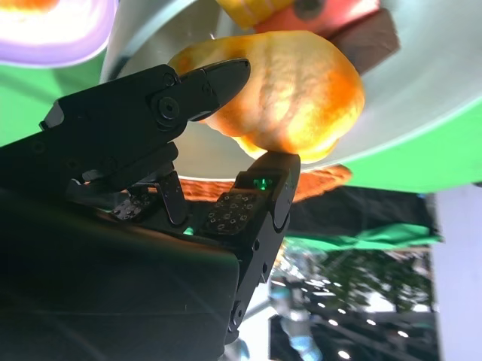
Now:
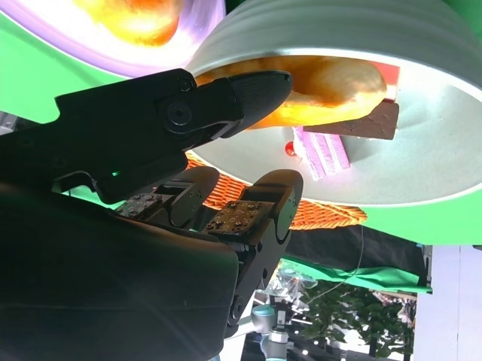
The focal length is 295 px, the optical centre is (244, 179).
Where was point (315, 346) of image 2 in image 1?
[342, 315]
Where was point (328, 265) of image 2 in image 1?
[333, 235]
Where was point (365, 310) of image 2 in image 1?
[382, 270]
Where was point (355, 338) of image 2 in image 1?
[377, 299]
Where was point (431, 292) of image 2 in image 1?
[442, 240]
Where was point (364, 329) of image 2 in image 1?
[384, 288]
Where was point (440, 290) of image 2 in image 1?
[452, 238]
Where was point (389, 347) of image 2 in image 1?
[413, 301]
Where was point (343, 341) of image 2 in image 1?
[367, 304]
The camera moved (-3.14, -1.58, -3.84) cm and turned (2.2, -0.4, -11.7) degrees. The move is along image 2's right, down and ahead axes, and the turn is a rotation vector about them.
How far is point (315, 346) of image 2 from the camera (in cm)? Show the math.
Same point in image 1: (342, 315)
Lens distortion: small
With the camera's turn undone = (342, 315) rotated by (-2.2, 0.4, 11.7) degrees = (315, 347)
Parallax in y = 347 − 346 = 1 px, too small to triangulate
Depth ≈ 479.0 cm
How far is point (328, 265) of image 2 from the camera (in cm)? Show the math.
Same point in image 1: (333, 235)
Lens distortion: small
With the camera's turn undone = (333, 235) rotated by (-2.2, 0.4, 11.7) degrees = (322, 264)
Parallax in x = 322 − 328 = -6 px, too small to triangulate
Depth ≈ 96.9 cm
